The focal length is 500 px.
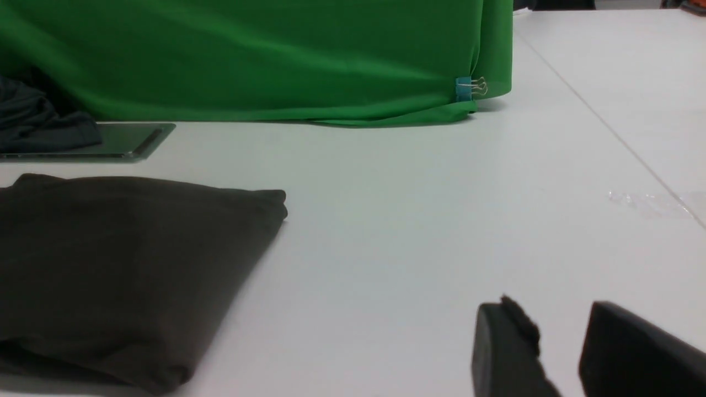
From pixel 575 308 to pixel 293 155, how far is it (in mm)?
327

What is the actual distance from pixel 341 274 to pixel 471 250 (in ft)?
0.334

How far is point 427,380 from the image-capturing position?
288mm

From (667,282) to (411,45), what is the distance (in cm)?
38.9

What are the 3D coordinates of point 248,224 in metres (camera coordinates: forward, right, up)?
(0.406, -0.093, -0.014)

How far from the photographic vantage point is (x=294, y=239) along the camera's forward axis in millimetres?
413

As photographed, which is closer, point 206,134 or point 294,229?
point 294,229

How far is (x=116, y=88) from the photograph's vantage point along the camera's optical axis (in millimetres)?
684

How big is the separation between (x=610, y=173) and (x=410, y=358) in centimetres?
28.5

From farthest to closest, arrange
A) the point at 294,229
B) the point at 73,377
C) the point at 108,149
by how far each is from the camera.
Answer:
the point at 108,149 → the point at 294,229 → the point at 73,377

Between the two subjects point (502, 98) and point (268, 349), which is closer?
point (268, 349)

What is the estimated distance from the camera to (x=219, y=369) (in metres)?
0.305

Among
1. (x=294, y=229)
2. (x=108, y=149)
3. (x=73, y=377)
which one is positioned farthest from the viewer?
(x=108, y=149)

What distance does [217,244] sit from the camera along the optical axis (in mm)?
372

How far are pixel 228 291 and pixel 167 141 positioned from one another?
32.2cm

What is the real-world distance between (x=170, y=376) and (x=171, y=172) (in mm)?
297

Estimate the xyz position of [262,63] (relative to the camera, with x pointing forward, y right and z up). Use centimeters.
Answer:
(63.5, -12.8, 18.3)

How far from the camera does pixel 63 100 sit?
27.02 inches

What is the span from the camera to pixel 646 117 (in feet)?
1.834

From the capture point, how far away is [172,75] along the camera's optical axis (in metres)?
0.663

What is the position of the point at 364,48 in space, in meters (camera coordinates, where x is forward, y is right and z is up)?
(0.611, 0.002, 0.194)

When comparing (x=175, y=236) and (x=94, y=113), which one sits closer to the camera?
(x=175, y=236)

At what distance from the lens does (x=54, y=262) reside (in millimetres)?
351
